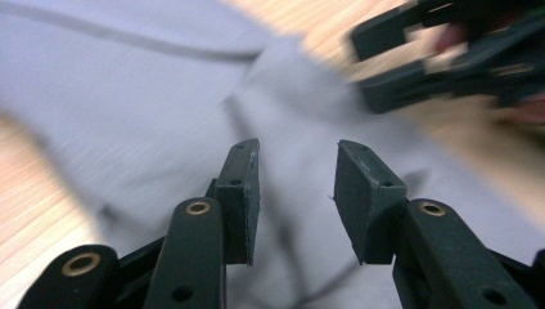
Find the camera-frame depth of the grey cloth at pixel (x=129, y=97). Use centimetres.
17.6
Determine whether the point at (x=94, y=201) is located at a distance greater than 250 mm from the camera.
Nope
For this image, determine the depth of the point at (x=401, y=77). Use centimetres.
13.8
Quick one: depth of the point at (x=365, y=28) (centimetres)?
17.4
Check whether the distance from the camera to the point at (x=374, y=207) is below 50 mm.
Nope
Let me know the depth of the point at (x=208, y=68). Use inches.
7.8
